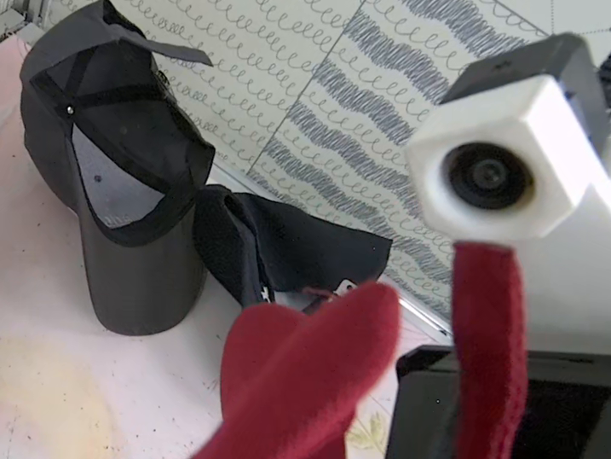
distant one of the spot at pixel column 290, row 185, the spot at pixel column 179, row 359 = The spot at pixel column 290, row 185
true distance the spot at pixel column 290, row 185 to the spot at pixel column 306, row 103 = 4.2 inches
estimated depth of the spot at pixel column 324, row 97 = 26.1 inches
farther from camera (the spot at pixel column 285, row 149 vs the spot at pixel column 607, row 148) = The spot at pixel column 285, row 149
